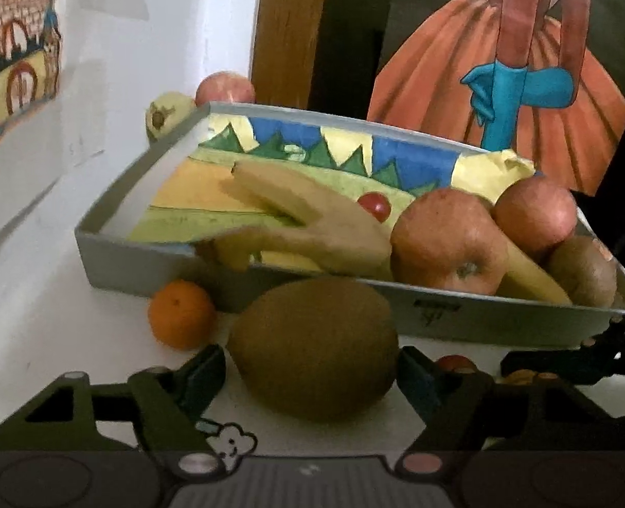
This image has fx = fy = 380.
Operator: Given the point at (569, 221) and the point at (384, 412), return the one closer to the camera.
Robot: The point at (384, 412)
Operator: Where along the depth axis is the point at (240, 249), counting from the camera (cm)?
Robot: Approximately 12.4cm
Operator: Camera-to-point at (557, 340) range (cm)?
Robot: Approximately 18.6cm
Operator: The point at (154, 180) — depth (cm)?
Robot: Approximately 25.5cm
